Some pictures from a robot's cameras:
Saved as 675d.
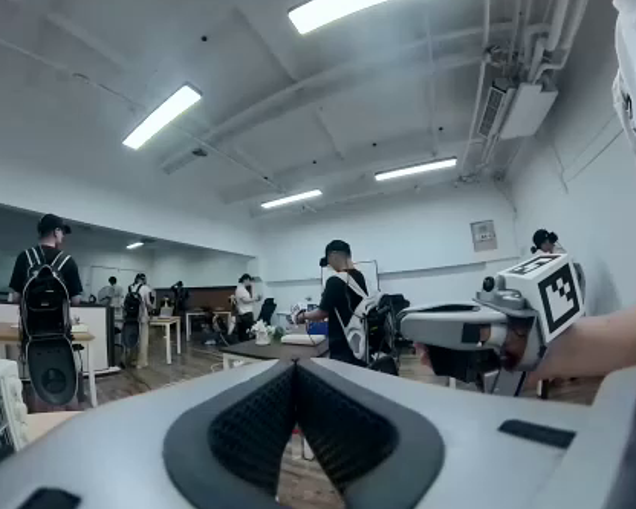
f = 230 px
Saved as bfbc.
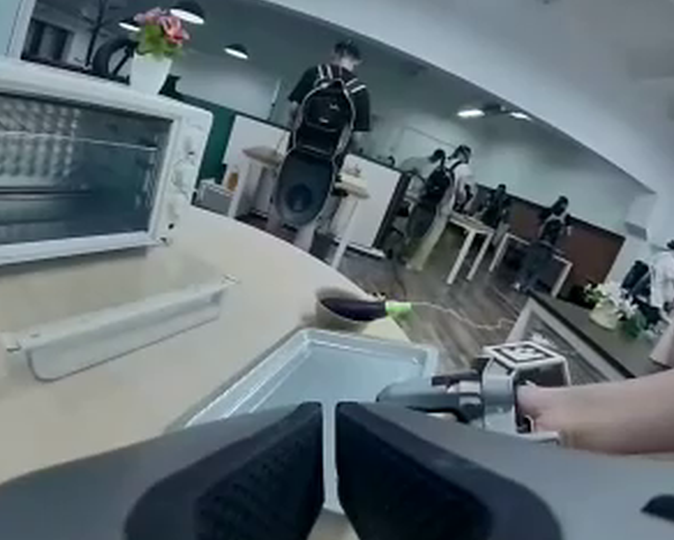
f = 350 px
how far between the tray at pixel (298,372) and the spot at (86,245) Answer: About 0.37 m
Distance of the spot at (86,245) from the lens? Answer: About 0.47 m
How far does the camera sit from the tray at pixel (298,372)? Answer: About 0.45 m
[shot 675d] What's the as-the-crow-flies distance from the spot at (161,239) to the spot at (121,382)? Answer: About 2.32 m
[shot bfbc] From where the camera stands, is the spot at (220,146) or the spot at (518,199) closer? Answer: The spot at (220,146)
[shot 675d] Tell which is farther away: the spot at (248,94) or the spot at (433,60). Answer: The spot at (248,94)
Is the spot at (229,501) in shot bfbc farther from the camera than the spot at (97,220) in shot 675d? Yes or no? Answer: No
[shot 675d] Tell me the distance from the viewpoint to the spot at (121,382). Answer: About 2.10 m
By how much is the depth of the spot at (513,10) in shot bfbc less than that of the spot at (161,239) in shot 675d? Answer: 0.60 m
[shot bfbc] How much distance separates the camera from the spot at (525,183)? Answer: About 4.55 m
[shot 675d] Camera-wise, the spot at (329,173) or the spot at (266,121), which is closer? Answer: The spot at (266,121)
